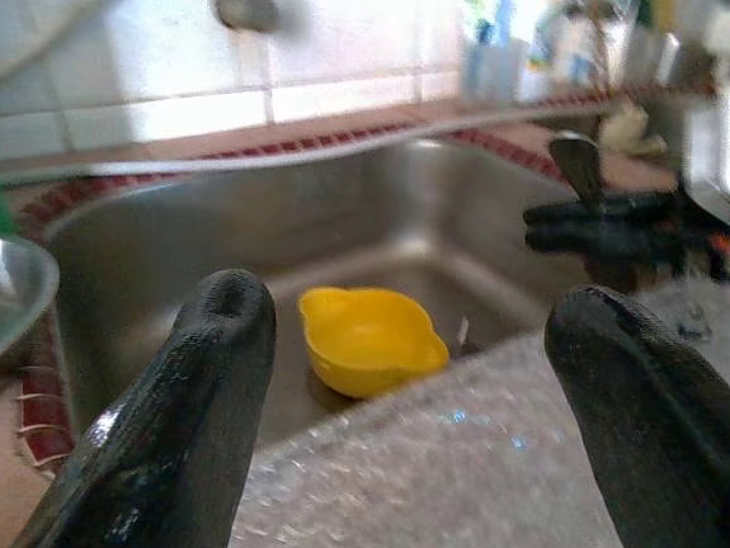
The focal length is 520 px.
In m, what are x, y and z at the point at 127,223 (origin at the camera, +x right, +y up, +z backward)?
(-0.190, 0.040, -0.418)

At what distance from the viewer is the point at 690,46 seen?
71.7 centimetres

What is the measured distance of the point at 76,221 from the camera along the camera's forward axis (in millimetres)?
384

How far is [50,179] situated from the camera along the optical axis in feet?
1.28

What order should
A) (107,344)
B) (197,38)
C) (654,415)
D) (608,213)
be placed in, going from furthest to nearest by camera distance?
(197,38) > (107,344) > (608,213) > (654,415)

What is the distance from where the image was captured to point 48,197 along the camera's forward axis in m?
0.38

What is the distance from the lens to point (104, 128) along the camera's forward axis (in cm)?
46.0

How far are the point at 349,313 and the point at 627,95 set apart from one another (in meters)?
0.52

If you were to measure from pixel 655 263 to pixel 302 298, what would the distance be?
0.27 metres

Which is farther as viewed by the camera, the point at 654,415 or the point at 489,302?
the point at 489,302

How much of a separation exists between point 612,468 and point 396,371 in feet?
1.06

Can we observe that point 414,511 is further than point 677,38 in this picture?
No

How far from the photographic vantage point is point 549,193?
1.517ft

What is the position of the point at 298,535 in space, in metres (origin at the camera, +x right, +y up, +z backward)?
(-0.019, -0.076, -0.146)

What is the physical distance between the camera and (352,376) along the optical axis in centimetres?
40.0

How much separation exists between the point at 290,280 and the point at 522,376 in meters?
0.36

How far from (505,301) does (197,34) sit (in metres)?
0.38

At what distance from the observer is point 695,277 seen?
24.3 cm

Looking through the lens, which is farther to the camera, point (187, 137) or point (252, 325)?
point (187, 137)

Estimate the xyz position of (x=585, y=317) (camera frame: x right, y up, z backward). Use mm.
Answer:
(39, -8, -90)

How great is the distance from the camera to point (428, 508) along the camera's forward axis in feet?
0.50

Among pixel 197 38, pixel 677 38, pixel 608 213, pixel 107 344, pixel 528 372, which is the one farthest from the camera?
pixel 677 38

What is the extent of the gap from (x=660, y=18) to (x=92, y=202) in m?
0.71
